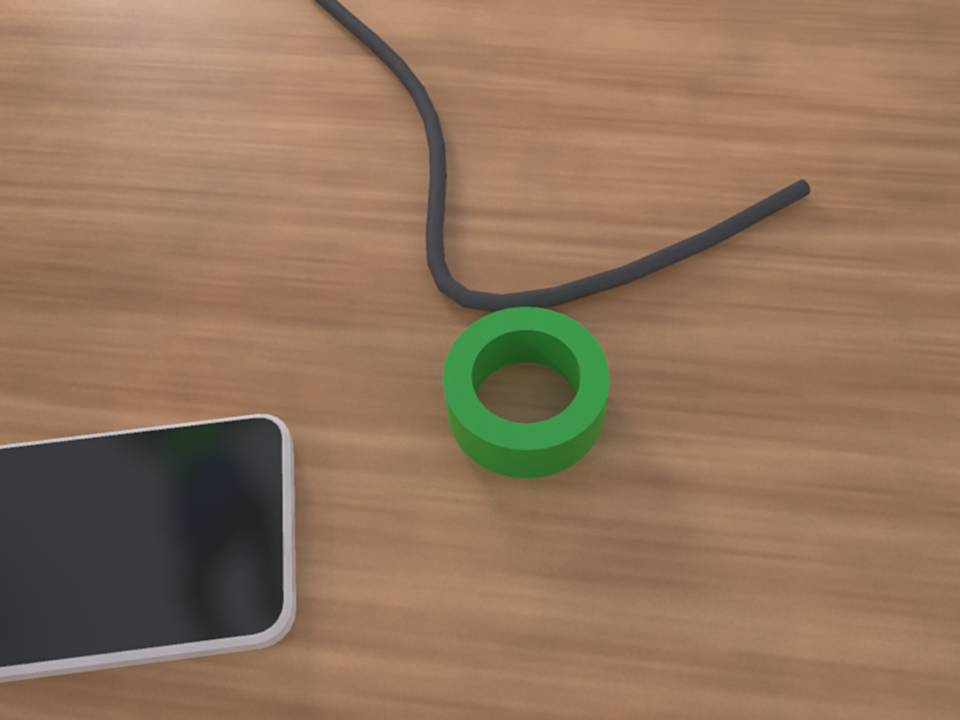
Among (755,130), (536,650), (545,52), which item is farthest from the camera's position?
(545,52)

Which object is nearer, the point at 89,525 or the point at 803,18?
the point at 89,525

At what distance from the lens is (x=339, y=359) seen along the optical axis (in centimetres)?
30.4

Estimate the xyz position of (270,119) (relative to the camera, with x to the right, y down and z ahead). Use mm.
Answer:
(-81, -93, 363)

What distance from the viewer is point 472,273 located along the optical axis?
32.0 centimetres

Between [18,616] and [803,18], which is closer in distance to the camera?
[18,616]

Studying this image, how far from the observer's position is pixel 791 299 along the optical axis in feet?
1.016

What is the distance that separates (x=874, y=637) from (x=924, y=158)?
0.180 meters

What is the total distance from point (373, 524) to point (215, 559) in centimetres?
4.5

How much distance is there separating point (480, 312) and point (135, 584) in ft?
0.437

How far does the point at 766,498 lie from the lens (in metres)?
0.273

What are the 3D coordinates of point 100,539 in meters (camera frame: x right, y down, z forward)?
(-0.107, 0.051, 0.265)

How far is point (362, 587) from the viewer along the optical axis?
264 mm

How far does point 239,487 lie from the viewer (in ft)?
0.893

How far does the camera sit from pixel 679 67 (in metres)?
0.370

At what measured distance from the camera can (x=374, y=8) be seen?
39.6cm

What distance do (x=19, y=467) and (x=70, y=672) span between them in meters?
0.064

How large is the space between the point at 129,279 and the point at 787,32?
27.0 centimetres

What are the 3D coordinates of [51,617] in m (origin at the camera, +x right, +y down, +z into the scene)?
(-0.115, 0.069, 0.254)

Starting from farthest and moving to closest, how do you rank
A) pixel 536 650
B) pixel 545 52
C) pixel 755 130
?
pixel 545 52
pixel 755 130
pixel 536 650

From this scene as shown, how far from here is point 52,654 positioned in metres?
0.249

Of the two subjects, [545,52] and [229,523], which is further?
[545,52]

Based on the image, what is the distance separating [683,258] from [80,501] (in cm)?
20.3
